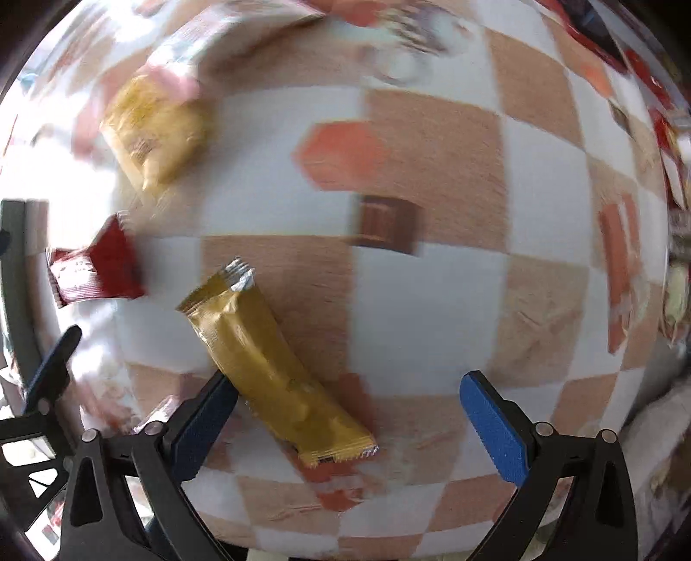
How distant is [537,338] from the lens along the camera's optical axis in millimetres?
104

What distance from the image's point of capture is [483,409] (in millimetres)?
83

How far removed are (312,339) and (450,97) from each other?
0.388ft

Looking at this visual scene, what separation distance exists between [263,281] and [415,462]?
0.388 ft

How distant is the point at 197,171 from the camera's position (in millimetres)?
91

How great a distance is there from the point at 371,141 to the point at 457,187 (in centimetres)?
3.8

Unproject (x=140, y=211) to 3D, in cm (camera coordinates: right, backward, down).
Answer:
(-10.0, -9.5, -4.0)

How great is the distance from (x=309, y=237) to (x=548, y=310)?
11.4 cm

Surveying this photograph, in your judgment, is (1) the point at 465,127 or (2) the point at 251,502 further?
(2) the point at 251,502

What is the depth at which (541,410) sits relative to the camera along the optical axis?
0.114 metres

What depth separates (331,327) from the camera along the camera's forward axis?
104 mm

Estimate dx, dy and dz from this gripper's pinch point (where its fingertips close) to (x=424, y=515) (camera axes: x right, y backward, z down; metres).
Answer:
(0.051, -0.002, 0.116)

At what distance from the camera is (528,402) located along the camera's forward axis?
0.112 metres

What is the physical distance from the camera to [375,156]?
0.297 feet

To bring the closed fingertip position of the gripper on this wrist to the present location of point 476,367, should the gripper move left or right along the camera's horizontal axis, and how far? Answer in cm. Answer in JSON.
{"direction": "right", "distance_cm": 5.7}

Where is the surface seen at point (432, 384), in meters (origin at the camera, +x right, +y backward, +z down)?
(0.037, -0.109, 0.040)

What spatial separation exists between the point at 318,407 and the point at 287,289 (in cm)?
4.7

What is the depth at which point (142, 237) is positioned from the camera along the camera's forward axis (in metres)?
0.097

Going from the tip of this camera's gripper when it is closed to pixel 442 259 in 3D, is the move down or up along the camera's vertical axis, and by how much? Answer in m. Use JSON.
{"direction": "up", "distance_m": 0.050}

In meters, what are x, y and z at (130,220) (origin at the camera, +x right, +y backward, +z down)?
(-0.108, -0.095, -0.036)

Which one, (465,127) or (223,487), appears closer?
(465,127)

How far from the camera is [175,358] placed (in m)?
0.108

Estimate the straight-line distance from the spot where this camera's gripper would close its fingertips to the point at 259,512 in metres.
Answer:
0.129

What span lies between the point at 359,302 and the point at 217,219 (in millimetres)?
66
